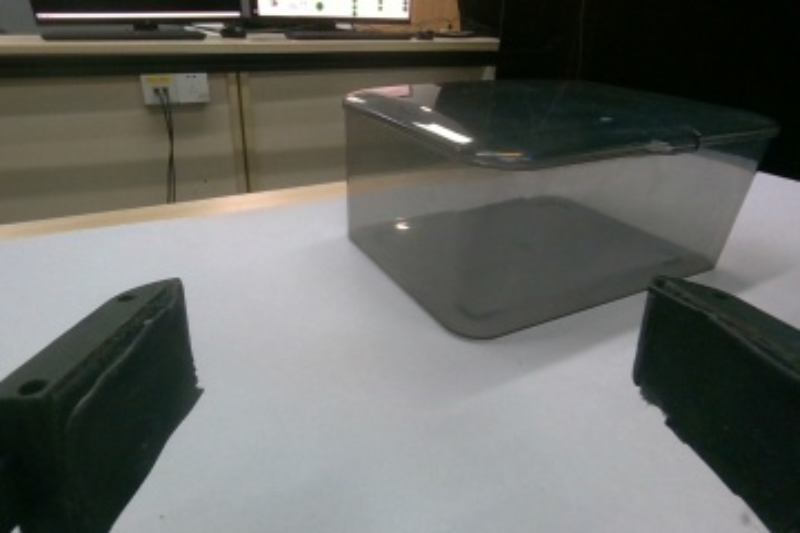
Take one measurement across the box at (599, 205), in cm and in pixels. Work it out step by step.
Physical span ≈ 25.1 cm
Endpoints: (350, 212), (741, 202)
Apparent span = √((741 − 350)² + (212 − 202)²) = 391 px
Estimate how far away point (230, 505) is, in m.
0.17
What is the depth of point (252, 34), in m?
1.59
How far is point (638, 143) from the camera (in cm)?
23.7
